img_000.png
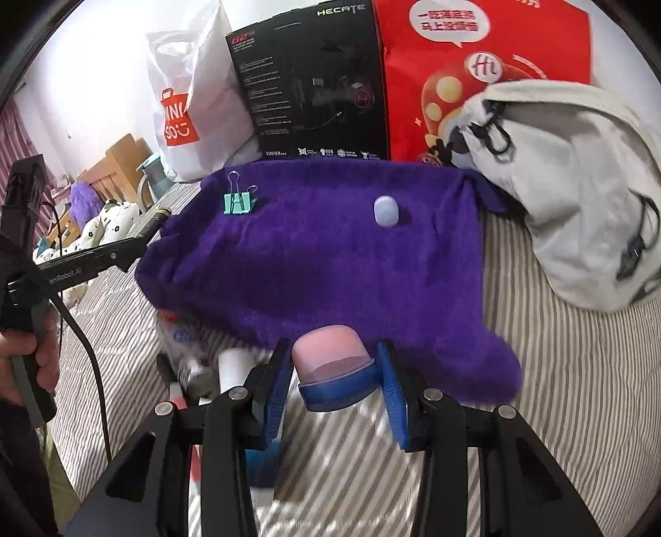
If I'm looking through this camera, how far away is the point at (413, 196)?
Estimated at 24.9 centimetres.
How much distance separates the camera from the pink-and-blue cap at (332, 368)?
It's about 10.2 centimetres away.
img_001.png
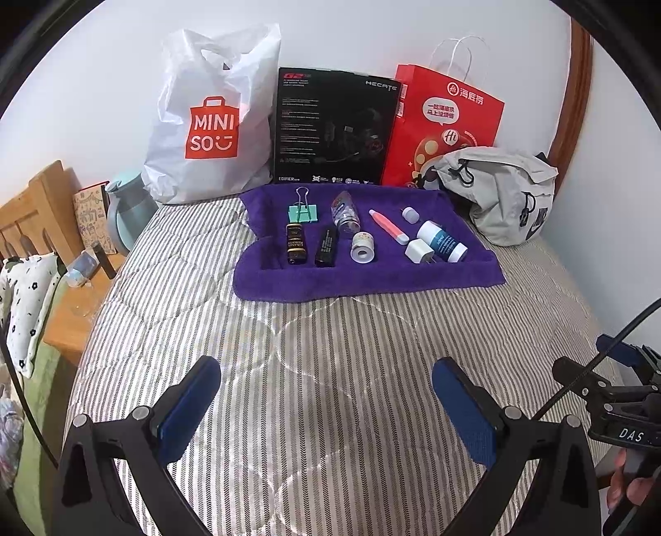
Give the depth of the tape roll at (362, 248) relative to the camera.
Approximately 31.0 centimetres.
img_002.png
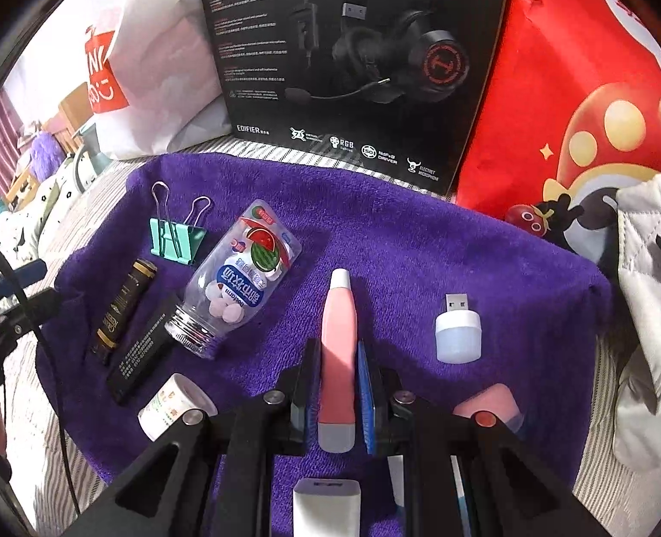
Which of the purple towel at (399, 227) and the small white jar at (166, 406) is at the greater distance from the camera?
Farther: the purple towel
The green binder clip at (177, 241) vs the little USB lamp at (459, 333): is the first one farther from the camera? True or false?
true
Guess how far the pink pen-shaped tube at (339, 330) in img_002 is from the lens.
It's 11.7 centimetres away.
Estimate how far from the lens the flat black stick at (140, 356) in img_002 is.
The camera is 11.4 centimetres from the flat black stick at (140, 356) in img_002.
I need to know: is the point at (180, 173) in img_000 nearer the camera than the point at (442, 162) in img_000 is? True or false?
false
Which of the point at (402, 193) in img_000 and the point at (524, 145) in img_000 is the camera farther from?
The point at (402, 193) in img_000 sits farther back.
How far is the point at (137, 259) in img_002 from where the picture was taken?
Roughly 15.1 centimetres from the viewpoint.
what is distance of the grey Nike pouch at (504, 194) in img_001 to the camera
Maybe 34.3 centimetres.
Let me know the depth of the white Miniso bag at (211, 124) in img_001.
That's 29.2 centimetres.
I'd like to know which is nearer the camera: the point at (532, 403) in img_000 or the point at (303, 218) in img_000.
Going with the point at (532, 403) in img_000.
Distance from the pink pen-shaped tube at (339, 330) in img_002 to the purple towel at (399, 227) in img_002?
Around 6.6 centimetres, point to point.
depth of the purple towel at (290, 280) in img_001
Maybe 25.9 centimetres.
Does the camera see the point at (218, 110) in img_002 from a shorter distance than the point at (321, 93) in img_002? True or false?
false
